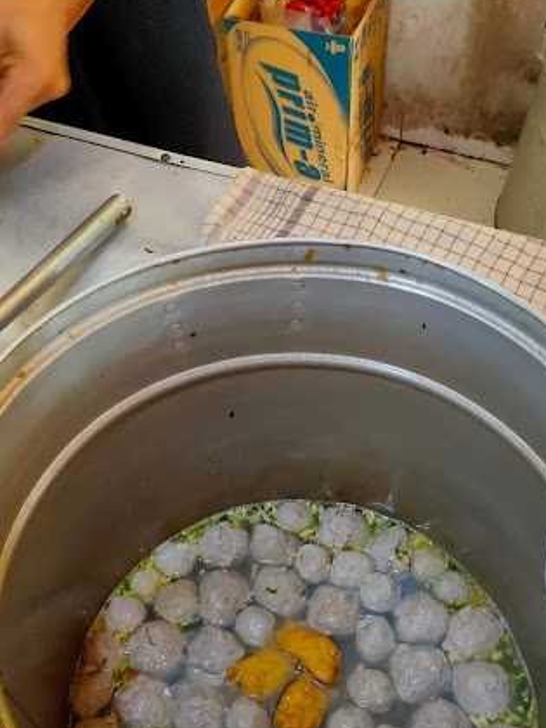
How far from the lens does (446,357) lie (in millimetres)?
823

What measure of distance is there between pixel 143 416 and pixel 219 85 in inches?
22.8

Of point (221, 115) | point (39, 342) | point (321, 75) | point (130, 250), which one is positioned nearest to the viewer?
point (39, 342)

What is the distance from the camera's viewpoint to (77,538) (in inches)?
34.7

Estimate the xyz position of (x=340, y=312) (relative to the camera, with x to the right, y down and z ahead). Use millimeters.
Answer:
(65, -49, 830)

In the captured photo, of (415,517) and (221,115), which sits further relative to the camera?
(221,115)

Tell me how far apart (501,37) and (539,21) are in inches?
3.5

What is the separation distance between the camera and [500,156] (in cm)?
207

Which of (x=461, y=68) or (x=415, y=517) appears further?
(x=461, y=68)

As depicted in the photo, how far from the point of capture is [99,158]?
1.03m

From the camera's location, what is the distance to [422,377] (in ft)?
2.83

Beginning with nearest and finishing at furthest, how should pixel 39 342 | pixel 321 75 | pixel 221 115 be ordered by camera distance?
pixel 39 342 → pixel 221 115 → pixel 321 75

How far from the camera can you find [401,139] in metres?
2.15

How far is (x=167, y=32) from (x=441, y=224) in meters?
0.49

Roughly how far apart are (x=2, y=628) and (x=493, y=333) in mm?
490

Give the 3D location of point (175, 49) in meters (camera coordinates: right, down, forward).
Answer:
(-0.13, -0.42, 1.19)

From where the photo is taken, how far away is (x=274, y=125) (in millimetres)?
1864

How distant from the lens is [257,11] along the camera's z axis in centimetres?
181

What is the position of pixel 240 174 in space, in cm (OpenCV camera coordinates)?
(-4, -21, 98)

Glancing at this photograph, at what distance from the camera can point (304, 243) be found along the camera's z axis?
78 cm

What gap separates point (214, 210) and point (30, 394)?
1.03 ft

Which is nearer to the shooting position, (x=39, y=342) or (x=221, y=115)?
(x=39, y=342)

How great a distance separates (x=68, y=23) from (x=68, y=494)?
1.61 feet
